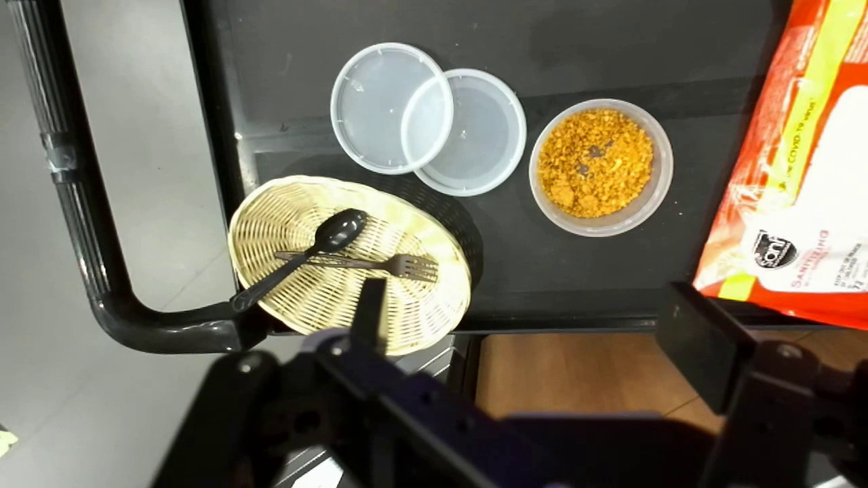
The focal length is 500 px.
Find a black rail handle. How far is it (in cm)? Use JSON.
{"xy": [74, 188], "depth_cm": 42.4}
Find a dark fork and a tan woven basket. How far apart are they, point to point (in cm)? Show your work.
Dark fork: at (409, 267), depth: about 51.2 cm
Tan woven basket: at (435, 299), depth: about 50.6 cm
Gap in the image plane: about 4.1 cm
Depth gap = 51.2 - 50.6 = 0.6 cm
Distance = sqrt(gap in the image plane^2 + depth gap^2) = sqrt(4.1^2 + 0.6^2) = 4.1 cm
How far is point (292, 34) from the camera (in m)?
0.472
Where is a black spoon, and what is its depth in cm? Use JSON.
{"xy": [338, 231], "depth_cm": 50.8}
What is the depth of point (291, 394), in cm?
10.8
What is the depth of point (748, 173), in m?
0.417
